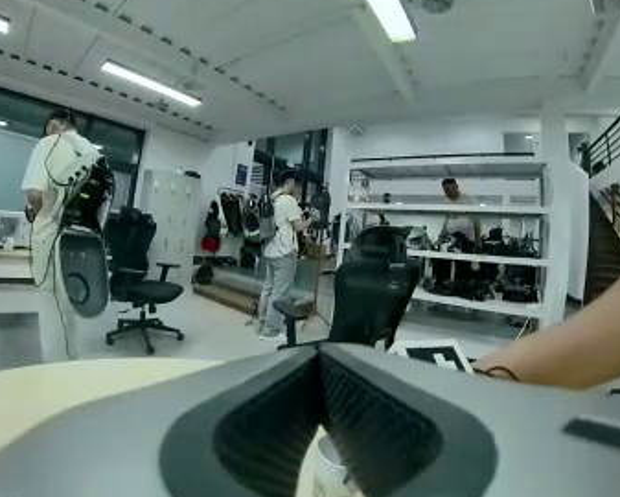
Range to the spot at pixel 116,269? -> 2.05 m
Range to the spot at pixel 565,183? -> 2.06 m
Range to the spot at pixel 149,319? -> 2.59 m
